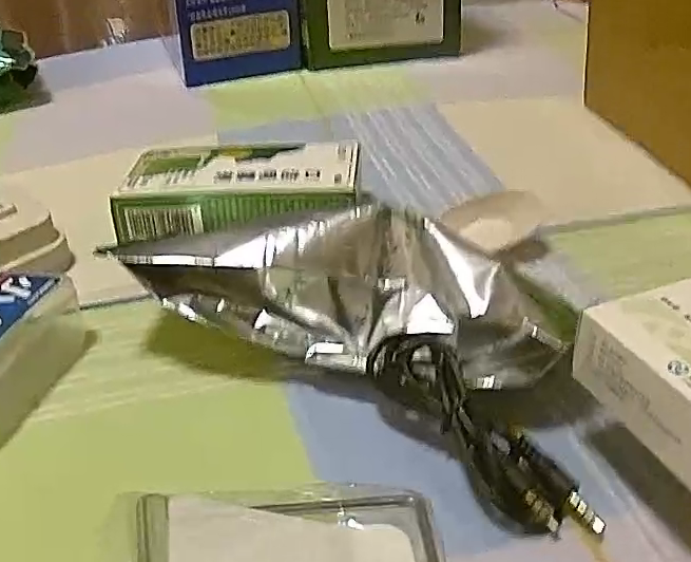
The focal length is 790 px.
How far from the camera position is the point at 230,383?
0.281 meters

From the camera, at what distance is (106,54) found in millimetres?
680

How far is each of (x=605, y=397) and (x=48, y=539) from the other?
171 mm

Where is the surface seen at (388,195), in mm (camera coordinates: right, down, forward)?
(22, -44, 405)

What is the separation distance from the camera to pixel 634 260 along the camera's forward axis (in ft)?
1.150

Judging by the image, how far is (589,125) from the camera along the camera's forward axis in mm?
493

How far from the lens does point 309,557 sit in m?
0.143

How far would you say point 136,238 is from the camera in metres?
0.362

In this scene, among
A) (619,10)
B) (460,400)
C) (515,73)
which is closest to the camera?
(460,400)

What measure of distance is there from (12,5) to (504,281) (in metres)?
1.379

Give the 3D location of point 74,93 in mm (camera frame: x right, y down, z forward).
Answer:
(-210, -154, 586)

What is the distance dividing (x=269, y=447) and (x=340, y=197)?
0.438 ft

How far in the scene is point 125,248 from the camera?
0.915ft

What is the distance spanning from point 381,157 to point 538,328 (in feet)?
0.737

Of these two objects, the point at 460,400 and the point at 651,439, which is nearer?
the point at 651,439

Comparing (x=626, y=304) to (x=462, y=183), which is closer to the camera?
(x=626, y=304)

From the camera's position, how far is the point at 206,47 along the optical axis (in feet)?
1.840

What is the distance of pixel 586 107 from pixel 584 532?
14.76 inches

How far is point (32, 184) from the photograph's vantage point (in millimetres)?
444

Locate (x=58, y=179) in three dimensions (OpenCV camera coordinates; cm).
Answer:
(-16.9, -6.5, 44.7)

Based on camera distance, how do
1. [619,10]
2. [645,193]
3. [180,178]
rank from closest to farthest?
[180,178] → [645,193] → [619,10]

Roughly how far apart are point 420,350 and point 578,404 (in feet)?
0.200

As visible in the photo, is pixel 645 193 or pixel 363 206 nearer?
pixel 363 206
